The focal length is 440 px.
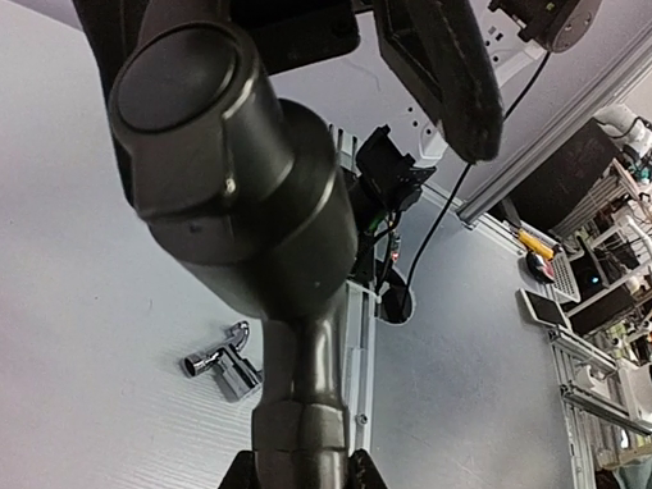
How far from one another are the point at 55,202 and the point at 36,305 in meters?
0.118

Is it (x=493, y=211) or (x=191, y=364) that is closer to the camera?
(x=191, y=364)

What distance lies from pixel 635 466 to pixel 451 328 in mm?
686

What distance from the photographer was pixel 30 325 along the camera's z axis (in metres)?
0.306

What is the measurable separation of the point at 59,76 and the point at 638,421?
3.990ft

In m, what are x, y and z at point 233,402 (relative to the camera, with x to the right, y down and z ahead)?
(-0.083, 0.145, 0.375)

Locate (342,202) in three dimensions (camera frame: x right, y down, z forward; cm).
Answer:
(0.3, -0.7, 6.8)

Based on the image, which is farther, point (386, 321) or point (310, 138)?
point (386, 321)

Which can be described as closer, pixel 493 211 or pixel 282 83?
pixel 282 83

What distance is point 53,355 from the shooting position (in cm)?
30.5

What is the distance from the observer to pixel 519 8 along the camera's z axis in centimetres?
36.7

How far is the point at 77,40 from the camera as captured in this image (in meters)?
0.538

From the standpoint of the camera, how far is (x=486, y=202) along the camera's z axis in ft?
2.498

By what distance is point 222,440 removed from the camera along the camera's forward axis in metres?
0.347

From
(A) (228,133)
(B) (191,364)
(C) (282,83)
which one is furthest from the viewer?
(C) (282,83)

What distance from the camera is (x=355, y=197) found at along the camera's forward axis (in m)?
0.559

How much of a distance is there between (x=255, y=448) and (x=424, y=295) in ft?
1.818

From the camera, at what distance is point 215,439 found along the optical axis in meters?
0.344

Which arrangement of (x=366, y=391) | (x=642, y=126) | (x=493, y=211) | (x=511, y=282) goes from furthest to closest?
1. (x=642, y=126)
2. (x=493, y=211)
3. (x=511, y=282)
4. (x=366, y=391)

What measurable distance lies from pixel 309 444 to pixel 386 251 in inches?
20.71

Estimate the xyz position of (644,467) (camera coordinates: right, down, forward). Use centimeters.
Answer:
(73.6, 50.7, 72.5)

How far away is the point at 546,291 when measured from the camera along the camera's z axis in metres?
0.844

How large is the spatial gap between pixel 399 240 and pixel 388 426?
278mm
